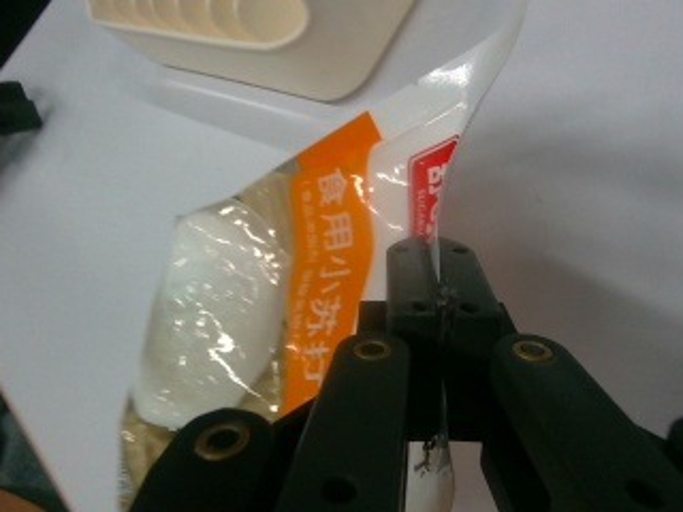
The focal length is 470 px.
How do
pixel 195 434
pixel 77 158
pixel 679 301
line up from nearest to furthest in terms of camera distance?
pixel 195 434, pixel 679 301, pixel 77 158

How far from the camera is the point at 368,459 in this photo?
5.1cm

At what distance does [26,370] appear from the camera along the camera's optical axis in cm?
29.1

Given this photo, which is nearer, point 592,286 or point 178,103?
point 592,286

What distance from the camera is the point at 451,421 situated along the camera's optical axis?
0.080m

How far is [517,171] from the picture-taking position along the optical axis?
6.75 inches

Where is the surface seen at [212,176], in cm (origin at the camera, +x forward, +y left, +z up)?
(26.8, 7.2, 4.5)

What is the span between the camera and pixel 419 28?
8.91 inches

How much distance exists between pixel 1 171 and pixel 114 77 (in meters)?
0.140

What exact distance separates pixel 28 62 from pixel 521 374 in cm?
59.4

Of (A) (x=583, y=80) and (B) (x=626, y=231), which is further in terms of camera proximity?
(A) (x=583, y=80)

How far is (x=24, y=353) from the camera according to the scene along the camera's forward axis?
30.0 centimetres

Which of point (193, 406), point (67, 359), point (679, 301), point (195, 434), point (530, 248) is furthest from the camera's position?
point (67, 359)

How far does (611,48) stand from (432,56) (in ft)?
0.254

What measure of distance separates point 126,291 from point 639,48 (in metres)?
0.271

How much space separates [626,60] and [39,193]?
1.297 feet

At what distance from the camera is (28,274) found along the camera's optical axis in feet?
1.094

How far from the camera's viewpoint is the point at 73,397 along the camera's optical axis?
259 mm

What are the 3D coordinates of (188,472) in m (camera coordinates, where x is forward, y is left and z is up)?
(0.053, 0.017, -0.024)

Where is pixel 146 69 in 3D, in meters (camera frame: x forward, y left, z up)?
(0.360, 0.146, 0.141)

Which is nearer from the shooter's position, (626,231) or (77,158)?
(626,231)

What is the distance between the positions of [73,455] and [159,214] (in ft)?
0.436

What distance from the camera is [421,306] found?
0.273 feet
